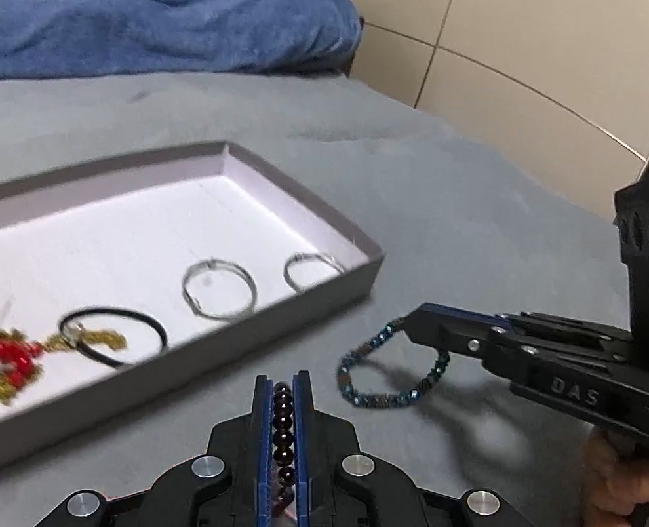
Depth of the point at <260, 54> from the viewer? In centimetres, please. 85.5 cm.
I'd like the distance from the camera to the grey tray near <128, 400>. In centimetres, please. 15.4 cm.
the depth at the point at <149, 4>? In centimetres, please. 74.8 cm.
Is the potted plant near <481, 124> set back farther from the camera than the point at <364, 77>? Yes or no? Not found.
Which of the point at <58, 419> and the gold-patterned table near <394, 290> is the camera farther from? No gold-patterned table in view.
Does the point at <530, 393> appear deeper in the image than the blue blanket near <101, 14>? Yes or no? No.
